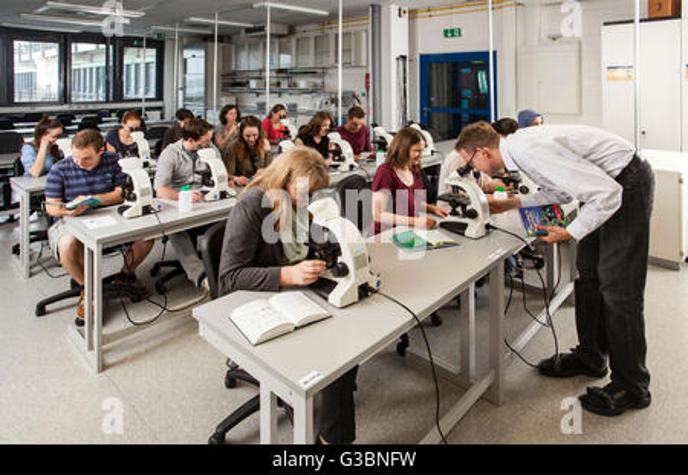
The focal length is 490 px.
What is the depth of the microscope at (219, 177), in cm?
309.0
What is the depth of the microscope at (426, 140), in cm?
481.2
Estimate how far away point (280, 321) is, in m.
1.44
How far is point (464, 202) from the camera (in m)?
2.26
